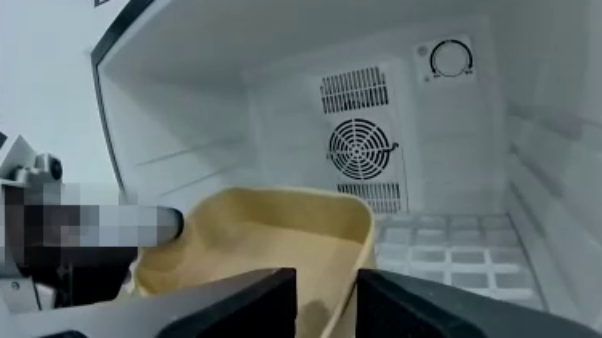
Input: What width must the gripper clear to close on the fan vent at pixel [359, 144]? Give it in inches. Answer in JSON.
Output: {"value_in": 3.2}
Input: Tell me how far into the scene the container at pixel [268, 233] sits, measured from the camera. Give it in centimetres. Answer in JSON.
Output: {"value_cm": 17.9}
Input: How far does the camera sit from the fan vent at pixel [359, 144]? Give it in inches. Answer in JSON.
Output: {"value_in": 11.9}
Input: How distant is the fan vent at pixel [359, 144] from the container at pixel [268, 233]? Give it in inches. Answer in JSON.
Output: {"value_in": 6.6}
